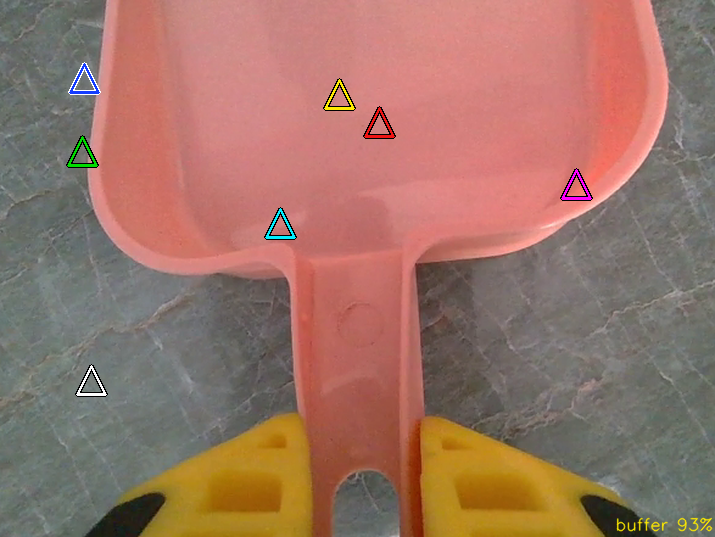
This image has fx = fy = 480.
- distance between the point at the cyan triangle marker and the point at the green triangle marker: 7cm
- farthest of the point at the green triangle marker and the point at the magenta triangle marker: the point at the green triangle marker
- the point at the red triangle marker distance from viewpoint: 14cm
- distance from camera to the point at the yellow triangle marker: 15cm
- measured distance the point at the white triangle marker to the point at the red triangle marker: 12cm
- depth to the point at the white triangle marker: 15cm
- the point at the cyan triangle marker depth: 14cm
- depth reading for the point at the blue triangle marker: 16cm
